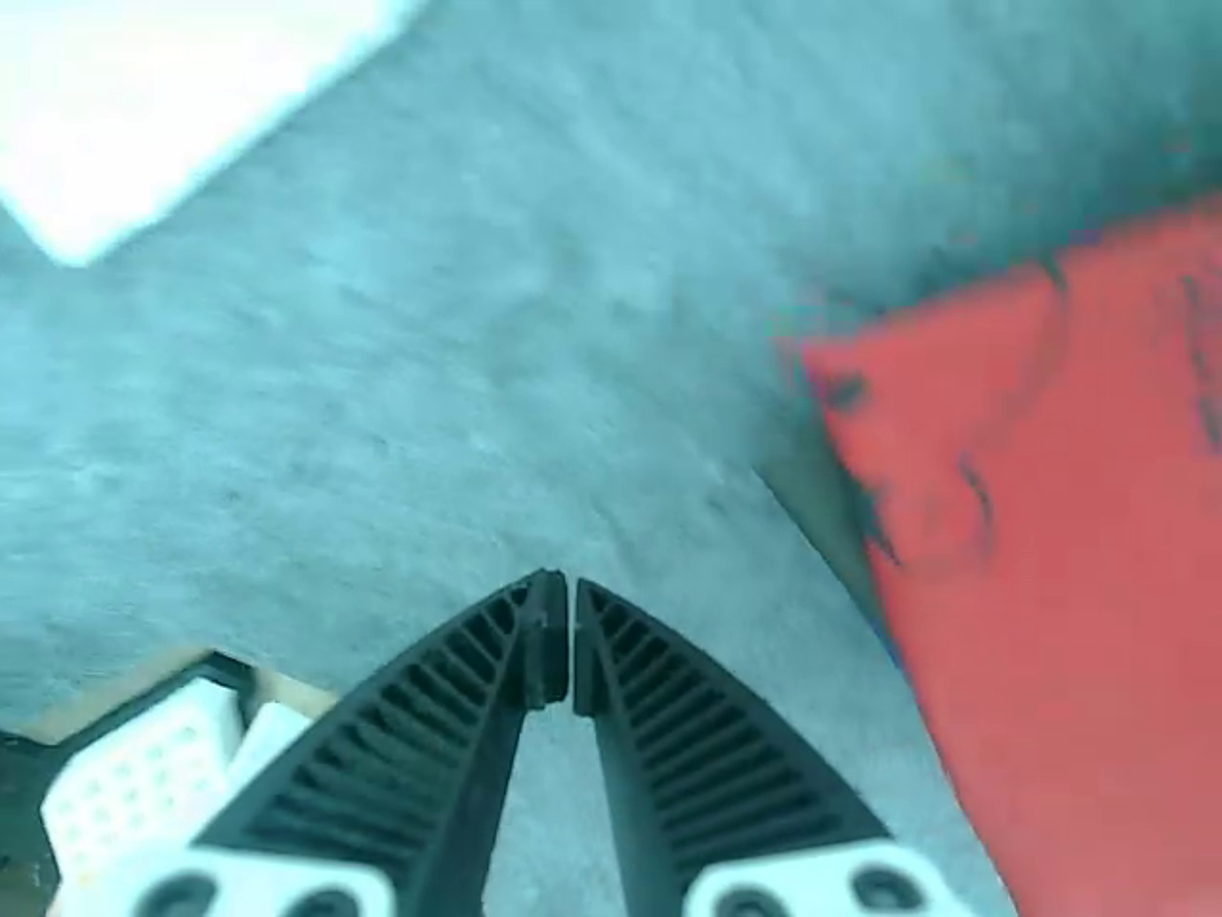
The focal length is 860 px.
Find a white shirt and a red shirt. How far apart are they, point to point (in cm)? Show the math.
White shirt: at (155, 98), depth: about 20.0 cm
Red shirt: at (1070, 554), depth: about 19.1 cm
Gap across the image: about 23.2 cm
Depth gap = 20.0 - 19.1 = 0.9 cm
Total distance = sqrt(gap across the image^2 + depth gap^2) = sqrt(23.2^2 + 0.9^2) = 23.2 cm
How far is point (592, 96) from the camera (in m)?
0.208
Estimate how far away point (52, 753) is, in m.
0.252
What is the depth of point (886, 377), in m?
0.190
